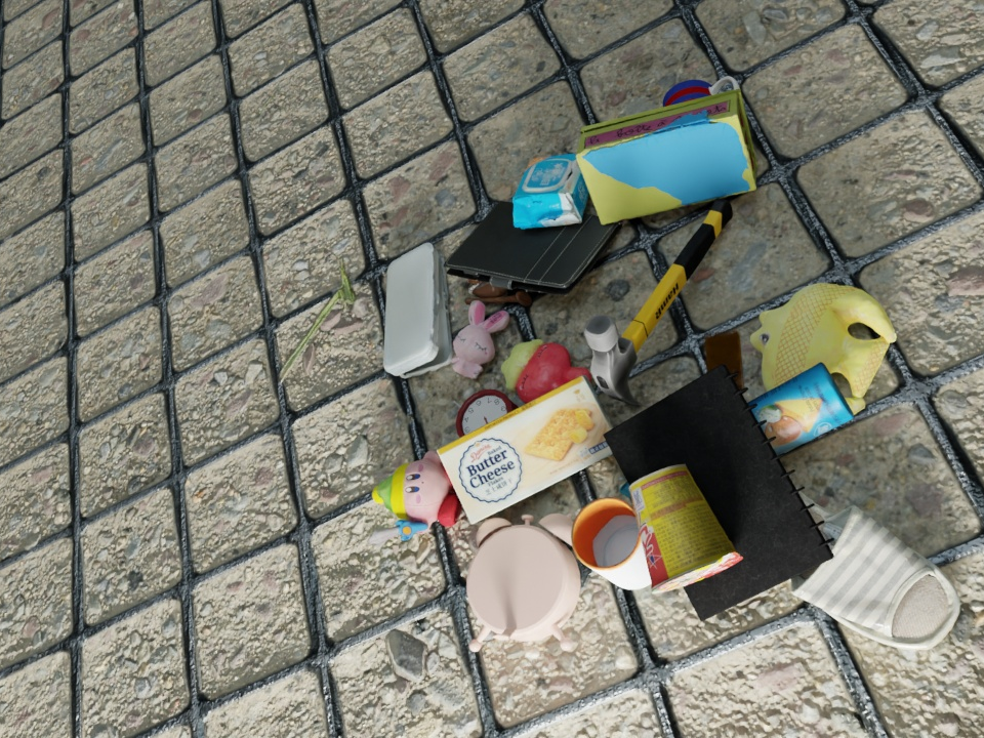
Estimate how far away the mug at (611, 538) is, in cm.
106.7
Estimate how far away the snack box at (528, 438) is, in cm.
116.2
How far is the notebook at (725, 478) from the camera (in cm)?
101.9
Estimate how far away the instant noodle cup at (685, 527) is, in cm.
98.6
